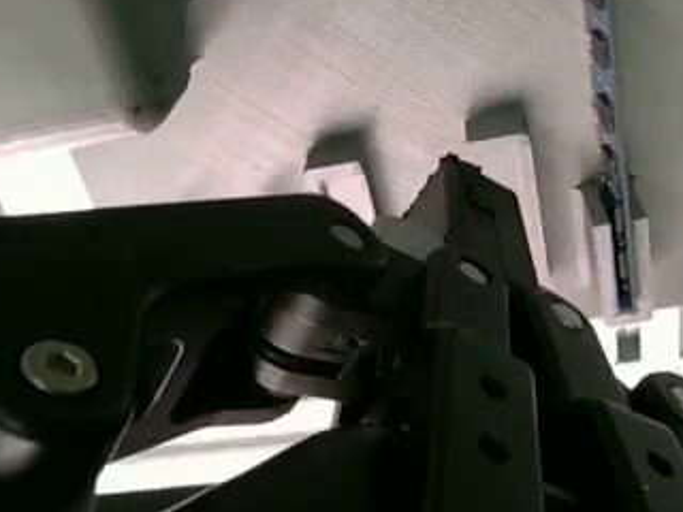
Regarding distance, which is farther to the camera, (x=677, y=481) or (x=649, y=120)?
(x=649, y=120)

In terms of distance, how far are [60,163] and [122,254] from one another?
182mm

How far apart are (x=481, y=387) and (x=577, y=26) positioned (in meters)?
0.157

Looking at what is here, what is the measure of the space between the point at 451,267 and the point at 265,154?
0.138m

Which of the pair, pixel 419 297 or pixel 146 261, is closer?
pixel 146 261

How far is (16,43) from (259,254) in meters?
0.036

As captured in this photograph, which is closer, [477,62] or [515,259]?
[515,259]

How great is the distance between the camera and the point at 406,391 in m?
0.101

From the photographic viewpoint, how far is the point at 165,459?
33.0 cm

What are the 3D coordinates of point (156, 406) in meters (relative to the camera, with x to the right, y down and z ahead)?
(-0.022, 0.018, 0.103)

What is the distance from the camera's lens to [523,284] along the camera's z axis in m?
0.132

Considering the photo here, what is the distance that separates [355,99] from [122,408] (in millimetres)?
172

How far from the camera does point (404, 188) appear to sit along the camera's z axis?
25.2 cm

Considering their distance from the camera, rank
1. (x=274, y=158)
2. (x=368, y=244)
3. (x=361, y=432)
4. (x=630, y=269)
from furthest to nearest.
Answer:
(x=274, y=158)
(x=630, y=269)
(x=368, y=244)
(x=361, y=432)

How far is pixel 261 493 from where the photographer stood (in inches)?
3.06

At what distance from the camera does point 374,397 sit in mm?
112

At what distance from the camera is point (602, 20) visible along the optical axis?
0.660 feet

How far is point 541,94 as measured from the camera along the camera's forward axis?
23.3 cm

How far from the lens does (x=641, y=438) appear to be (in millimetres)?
98

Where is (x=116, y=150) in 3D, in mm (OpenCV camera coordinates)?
(-66, -31, 254)

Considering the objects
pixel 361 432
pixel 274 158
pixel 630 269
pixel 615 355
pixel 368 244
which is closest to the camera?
pixel 361 432

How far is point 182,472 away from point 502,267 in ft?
0.762

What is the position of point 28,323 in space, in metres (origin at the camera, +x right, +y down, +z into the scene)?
(-0.029, 0.006, 0.082)
